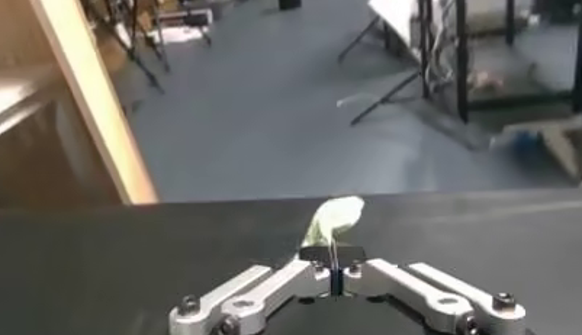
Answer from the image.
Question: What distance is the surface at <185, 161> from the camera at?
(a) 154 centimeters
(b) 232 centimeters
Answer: b

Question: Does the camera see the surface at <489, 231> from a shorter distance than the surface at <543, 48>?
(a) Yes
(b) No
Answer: a

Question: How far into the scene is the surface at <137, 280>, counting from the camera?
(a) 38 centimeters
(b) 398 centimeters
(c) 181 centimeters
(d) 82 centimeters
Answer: a

